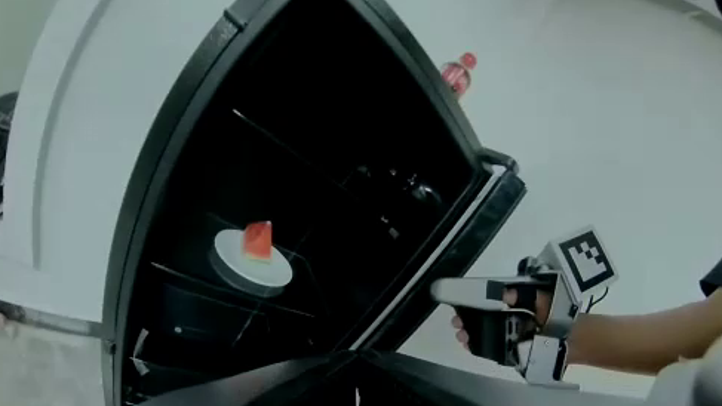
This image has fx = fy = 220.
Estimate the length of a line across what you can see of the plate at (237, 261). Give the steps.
Real span ~ 15.3 cm
Opposite edges: (214, 241), (291, 278)
Span in pixels = sqrt((291 - 214)**2 + (278 - 241)**2) = 85 px
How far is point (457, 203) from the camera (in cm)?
33.2
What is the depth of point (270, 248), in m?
0.41
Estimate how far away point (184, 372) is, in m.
0.48
